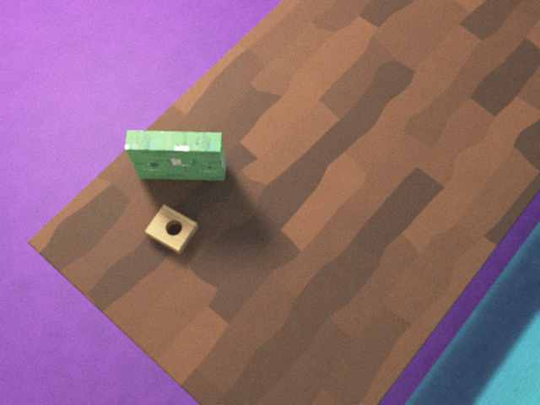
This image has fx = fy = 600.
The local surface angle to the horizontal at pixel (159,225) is 0°.
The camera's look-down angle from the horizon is 69°.
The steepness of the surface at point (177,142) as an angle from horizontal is 0°.
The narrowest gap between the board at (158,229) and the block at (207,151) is 5.0 cm.
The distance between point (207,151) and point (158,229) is 14.5 cm.
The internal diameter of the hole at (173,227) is 2.5 cm.
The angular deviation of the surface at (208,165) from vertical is 0°.
